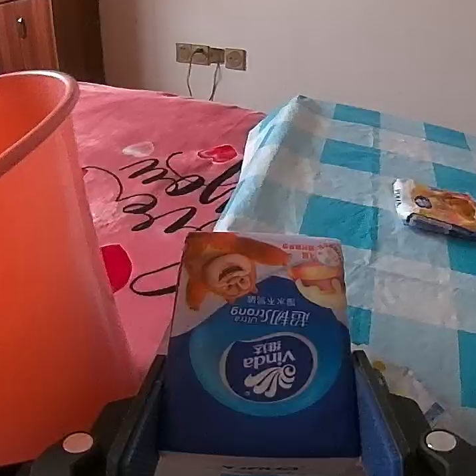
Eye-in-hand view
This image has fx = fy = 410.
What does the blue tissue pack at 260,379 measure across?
0.050 m wide.
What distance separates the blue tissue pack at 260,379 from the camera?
It's 0.103 m away.
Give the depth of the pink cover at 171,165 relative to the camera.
That's 0.561 m.
